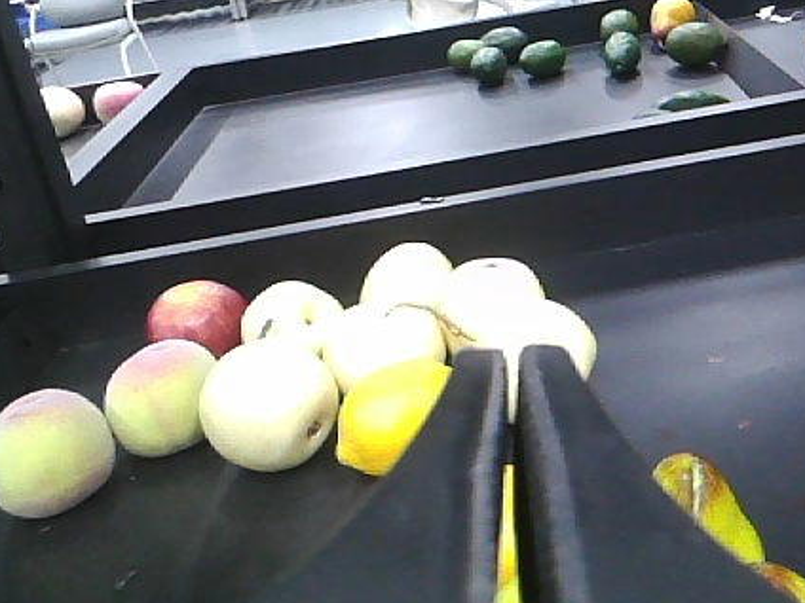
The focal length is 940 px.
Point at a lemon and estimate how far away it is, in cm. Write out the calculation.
Pixel: (388, 404)
Edge pixels: (351, 466), (412, 361)
Span in pixels = √((412 − 351)² + (466 − 361)²) = 121 px
Real span ≈ 7.3 cm
Depth = focal length × real span ÷ span in pixels = 940 × 7.3 ÷ 121 = 56.7 cm
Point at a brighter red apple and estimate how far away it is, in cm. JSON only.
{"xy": [198, 310], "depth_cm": 72.6}
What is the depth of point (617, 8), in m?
1.616
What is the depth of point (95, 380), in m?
0.781
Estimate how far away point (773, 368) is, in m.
0.643
